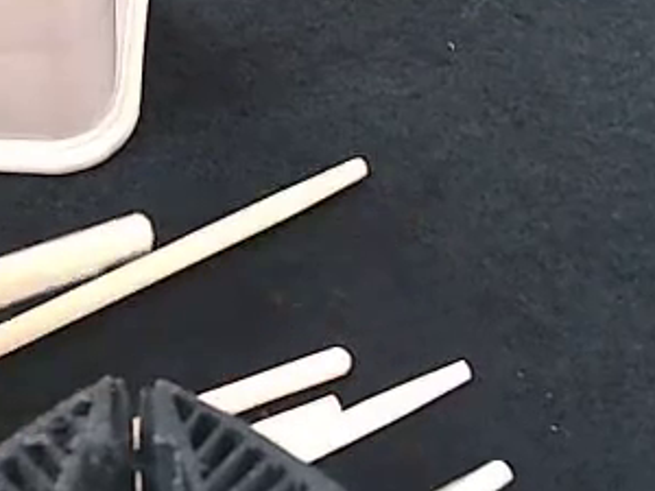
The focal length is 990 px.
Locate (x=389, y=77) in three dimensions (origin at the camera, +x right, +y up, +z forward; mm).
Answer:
(14, 38, 230)

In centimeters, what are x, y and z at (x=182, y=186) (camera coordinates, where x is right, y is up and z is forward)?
(-3.1, 1.3, 21.1)

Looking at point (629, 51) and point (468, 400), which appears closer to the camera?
point (468, 400)

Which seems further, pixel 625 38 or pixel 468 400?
pixel 625 38

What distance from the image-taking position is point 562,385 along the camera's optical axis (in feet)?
0.638

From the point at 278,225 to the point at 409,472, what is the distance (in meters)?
0.057

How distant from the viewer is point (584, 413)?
7.55 inches

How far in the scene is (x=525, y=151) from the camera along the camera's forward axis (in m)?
0.222

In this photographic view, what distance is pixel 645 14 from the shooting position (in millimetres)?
245

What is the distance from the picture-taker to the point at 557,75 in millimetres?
233

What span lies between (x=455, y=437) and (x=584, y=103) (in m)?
0.086

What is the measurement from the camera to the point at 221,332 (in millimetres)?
194

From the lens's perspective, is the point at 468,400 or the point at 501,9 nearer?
the point at 468,400

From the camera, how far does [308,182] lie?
0.212 m

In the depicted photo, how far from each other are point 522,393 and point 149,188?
8.6 centimetres

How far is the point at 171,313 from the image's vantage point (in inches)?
7.66

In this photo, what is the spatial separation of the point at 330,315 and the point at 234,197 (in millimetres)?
34

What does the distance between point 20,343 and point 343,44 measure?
0.102 metres

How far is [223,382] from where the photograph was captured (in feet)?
0.618

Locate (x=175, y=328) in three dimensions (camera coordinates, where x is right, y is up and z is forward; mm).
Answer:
(-30, -16, 193)

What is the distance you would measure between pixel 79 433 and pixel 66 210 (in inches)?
3.77
